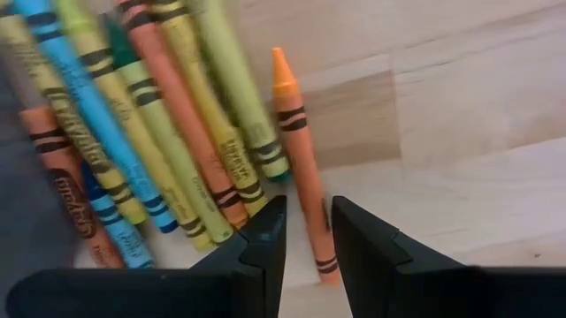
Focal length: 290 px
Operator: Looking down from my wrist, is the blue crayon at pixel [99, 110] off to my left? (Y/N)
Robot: Y
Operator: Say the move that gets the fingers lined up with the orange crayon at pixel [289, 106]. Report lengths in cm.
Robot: It needs 0.9 centimeters left and 4.1 centimeters up.
